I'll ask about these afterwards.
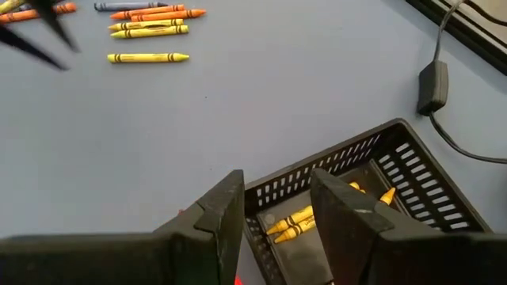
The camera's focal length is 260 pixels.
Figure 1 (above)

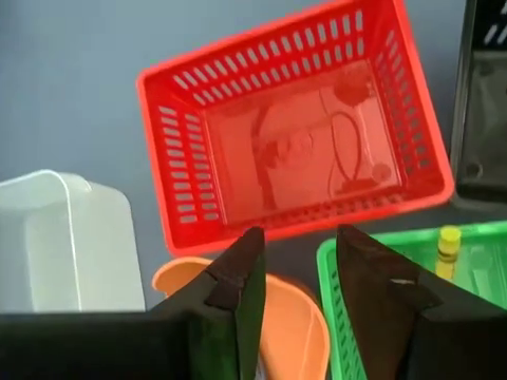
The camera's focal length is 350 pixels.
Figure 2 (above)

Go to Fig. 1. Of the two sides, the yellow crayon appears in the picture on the left.
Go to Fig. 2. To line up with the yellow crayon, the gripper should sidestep right.
